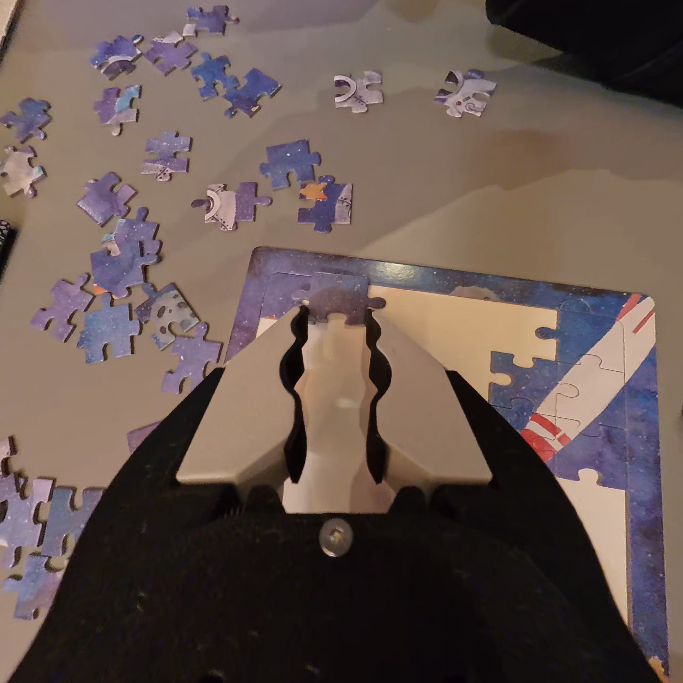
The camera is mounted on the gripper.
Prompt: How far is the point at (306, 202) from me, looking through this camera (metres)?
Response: Approx. 0.176 metres

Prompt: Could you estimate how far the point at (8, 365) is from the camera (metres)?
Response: Approx. 0.168 metres

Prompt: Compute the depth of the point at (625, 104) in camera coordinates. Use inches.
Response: Approx. 6.8 inches

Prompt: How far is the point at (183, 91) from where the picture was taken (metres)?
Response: Approx. 0.202 metres

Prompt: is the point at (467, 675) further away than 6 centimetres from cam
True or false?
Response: False

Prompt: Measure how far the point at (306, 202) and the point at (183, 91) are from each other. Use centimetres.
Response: Approx. 13.1 centimetres

